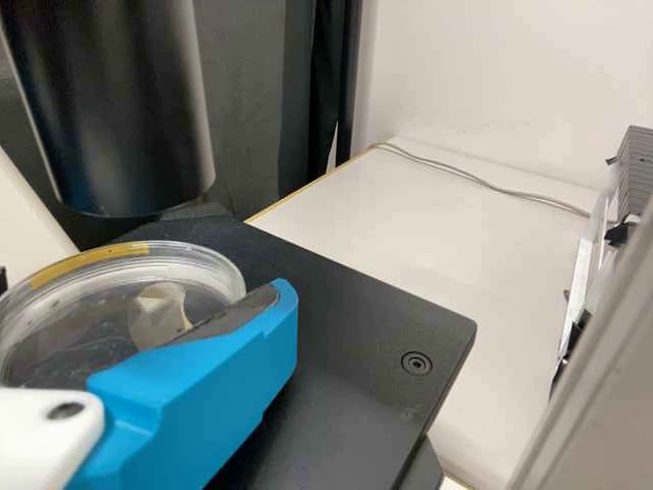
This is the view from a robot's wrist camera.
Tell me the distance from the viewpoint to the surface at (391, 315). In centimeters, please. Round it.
21
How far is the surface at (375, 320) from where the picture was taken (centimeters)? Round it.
21
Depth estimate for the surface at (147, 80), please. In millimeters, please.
108
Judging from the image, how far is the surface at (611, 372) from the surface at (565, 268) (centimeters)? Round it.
55
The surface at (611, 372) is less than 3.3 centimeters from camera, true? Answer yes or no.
No
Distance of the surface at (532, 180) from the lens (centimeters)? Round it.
73
